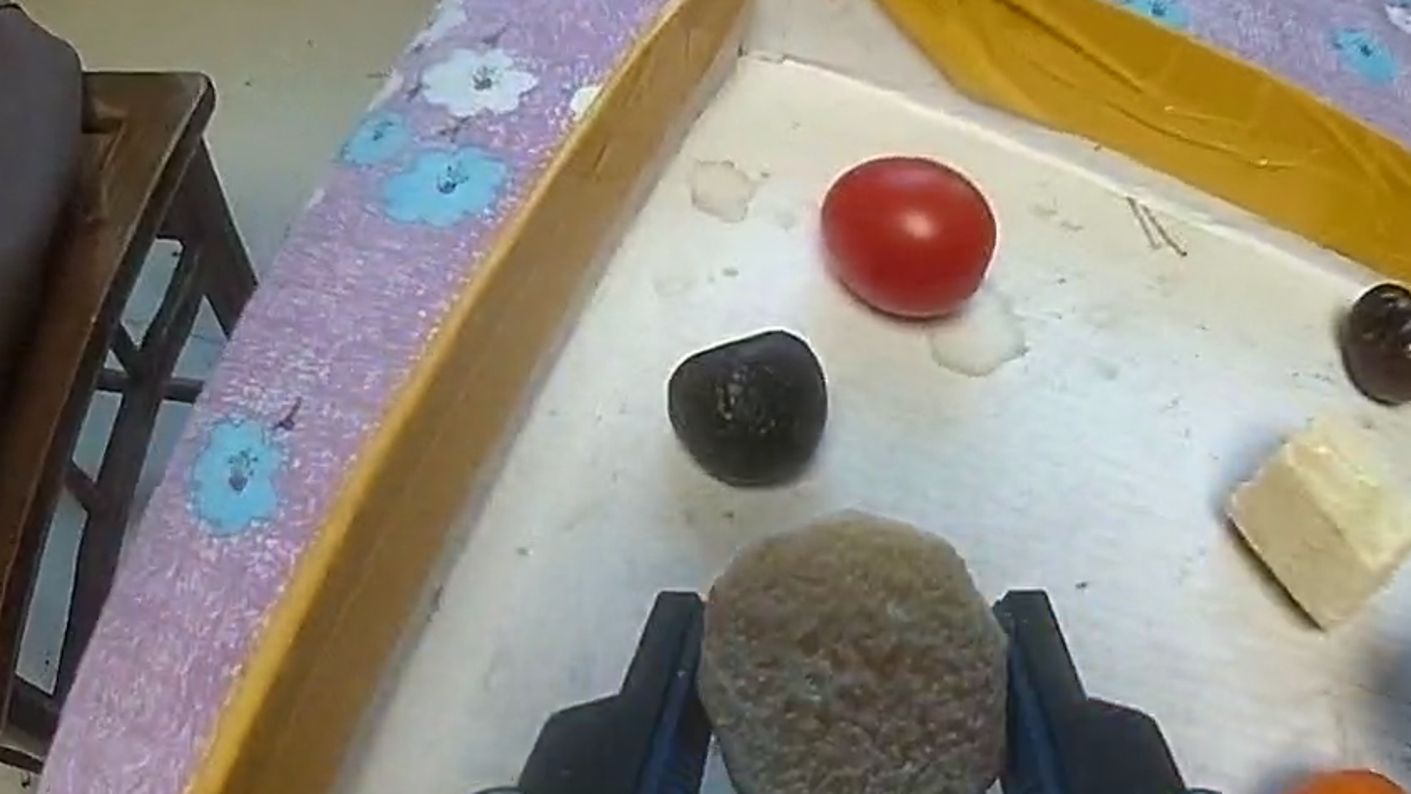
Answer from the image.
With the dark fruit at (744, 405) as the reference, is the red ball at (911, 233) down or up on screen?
up
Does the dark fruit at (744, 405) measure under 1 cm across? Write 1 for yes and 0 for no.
0
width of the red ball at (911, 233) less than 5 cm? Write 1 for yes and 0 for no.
1
